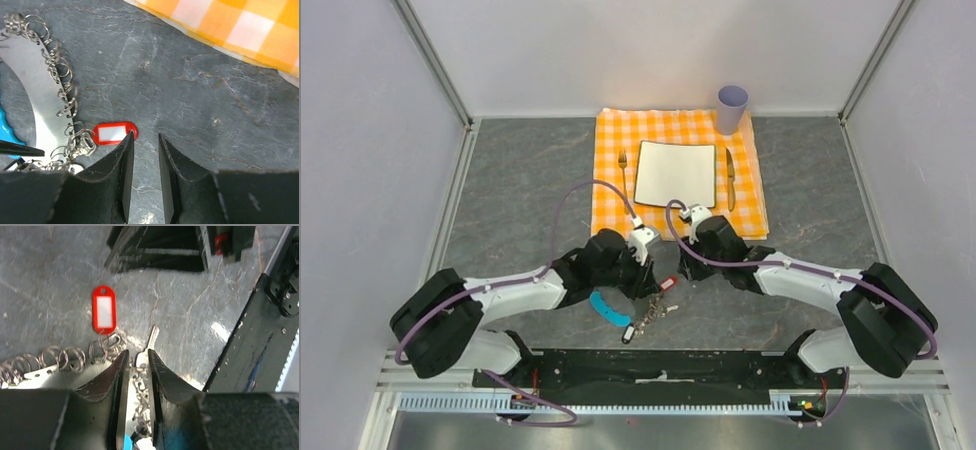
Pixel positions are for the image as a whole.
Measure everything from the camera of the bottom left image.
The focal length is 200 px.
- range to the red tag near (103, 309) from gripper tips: 6.9 centimetres
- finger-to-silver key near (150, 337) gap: 7.0 centimetres
